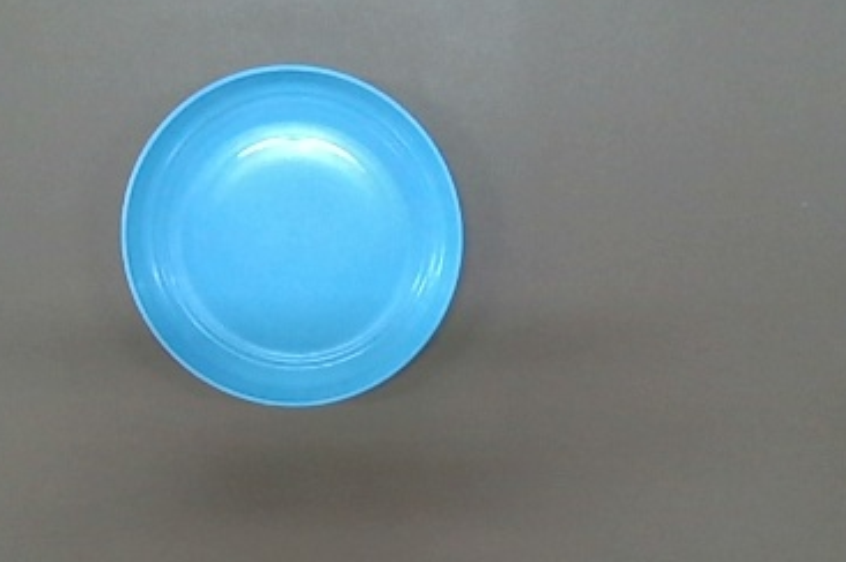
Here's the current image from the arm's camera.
From the viewpoint of this photo, the blue plate is 53.6 cm away.
The physical width of the blue plate comes out to 19.7 cm.
